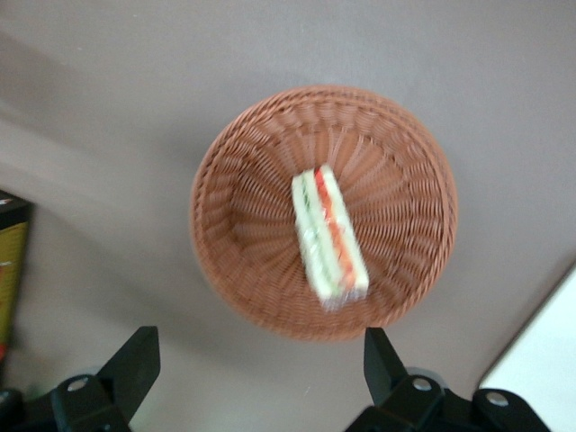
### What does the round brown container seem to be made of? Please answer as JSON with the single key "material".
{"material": "woven wicker"}

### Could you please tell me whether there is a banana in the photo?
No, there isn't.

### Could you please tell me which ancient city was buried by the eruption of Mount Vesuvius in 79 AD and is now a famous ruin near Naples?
Pompeii

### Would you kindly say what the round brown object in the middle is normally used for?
Holding or serving items

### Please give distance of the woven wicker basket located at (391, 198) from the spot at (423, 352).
23.1 centimeters

